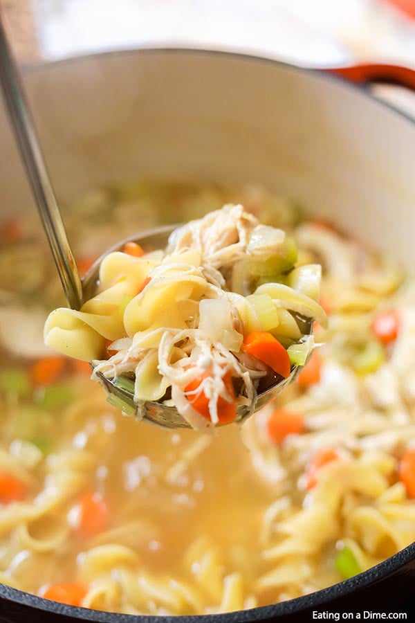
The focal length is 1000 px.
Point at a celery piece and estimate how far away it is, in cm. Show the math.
Position in the image: (276, 261)
Edge pixels: (252, 274), (296, 249)
Size in pixels = sqrt((296 - 252)**2 + (274 - 249)**2) = 51 px
True size ~ 2.1 cm
Depth = focal length * true size / size in pixels = 1000 * 2.1 / 51 = 41.2 cm
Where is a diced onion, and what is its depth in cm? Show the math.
Position in the image: (219, 323)
Edge pixels: (205, 298), (237, 351)
Size in pixels = sqrt((237 - 205)**2 + (351 - 298)**2) = 62 px
True size ~ 2.3 cm
Depth = focal length * true size / size in pixels = 1000 * 2.3 / 62 = 37.1 cm
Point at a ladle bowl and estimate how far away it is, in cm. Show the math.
Position in the image: (158, 408)
Edge pixels: (104, 254), (239, 422)
Size in pixels = sqrt((239 - 104)**2 + (422 - 254)**2) = 216 px
True size ~ 8.4 cm
Depth = focal length * true size / size in pixels = 1000 * 8.4 / 216 = 38.9 cm
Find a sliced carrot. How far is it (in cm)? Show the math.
Position in the image: (204, 401)
Edge pixels: (186, 385), (236, 412)
Size in pixels = sqrt((236 - 186)**2 + (412 - 385)**2) = 57 px
True size ~ 2.0 cm
Depth = focal length * true size / size in pixels = 1000 * 2.0 / 57 = 35.1 cm
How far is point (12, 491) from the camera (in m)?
0.495
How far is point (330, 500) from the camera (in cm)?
47.8
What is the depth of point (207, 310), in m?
0.376
